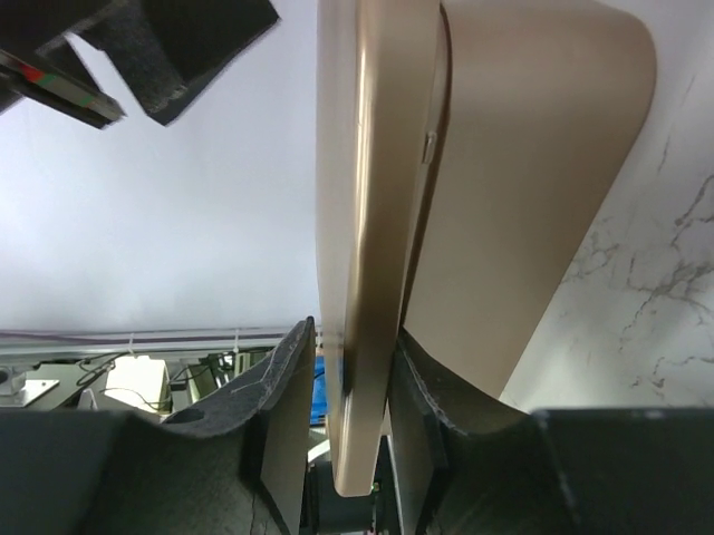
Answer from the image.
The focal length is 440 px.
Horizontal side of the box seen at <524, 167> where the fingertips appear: left
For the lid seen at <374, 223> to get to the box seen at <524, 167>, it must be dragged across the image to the right.
